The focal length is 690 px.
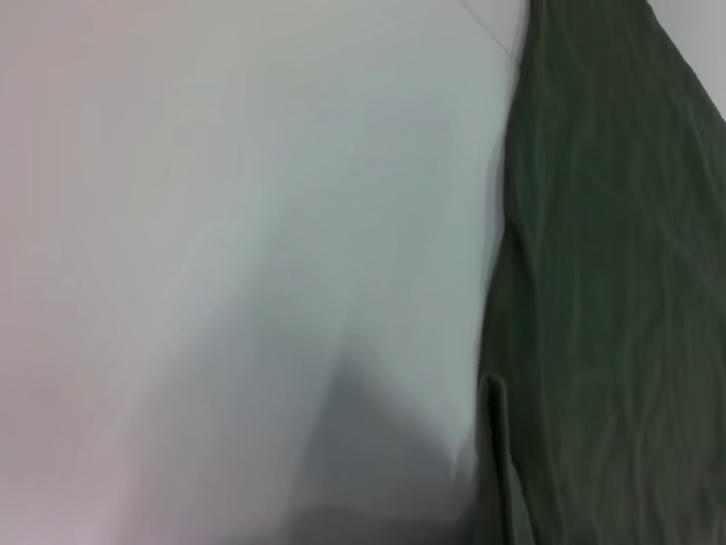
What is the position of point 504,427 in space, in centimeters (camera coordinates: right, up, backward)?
(6.5, -6.6, -30.3)

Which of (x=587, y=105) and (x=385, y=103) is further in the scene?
(x=587, y=105)

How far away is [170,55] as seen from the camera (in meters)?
0.228

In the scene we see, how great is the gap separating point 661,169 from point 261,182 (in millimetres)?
343

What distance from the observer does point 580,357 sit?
0.349 m

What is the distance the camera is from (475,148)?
338 millimetres

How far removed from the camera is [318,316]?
24.6 cm

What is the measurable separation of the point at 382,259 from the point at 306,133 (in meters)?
0.057

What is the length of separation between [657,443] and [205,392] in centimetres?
28.1

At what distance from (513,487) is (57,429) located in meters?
0.192

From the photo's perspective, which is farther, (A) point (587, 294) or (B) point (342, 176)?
(A) point (587, 294)

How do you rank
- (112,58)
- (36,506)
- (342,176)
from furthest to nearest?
(342,176) → (112,58) → (36,506)

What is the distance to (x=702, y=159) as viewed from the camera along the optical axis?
53.6cm

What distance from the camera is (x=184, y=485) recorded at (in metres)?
0.197

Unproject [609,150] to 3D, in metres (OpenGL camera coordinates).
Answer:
(0.157, 0.078, -0.431)

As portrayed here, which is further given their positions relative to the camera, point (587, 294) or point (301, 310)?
point (587, 294)

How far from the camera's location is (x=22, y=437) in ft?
0.565

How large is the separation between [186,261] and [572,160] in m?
0.260

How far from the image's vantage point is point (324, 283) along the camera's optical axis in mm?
251

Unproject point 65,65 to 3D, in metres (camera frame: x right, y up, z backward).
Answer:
(-0.084, 0.061, -0.203)

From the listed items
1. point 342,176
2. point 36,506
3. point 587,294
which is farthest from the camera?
point 587,294

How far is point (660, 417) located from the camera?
1.292ft

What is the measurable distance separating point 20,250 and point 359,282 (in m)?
0.120
